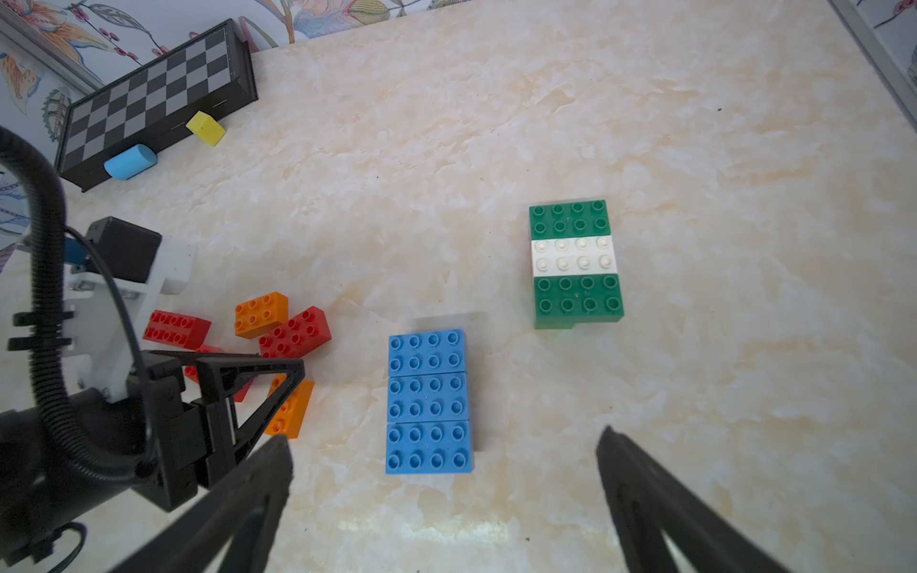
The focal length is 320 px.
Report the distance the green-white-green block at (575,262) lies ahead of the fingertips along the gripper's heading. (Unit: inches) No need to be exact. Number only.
7

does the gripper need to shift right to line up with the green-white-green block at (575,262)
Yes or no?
yes

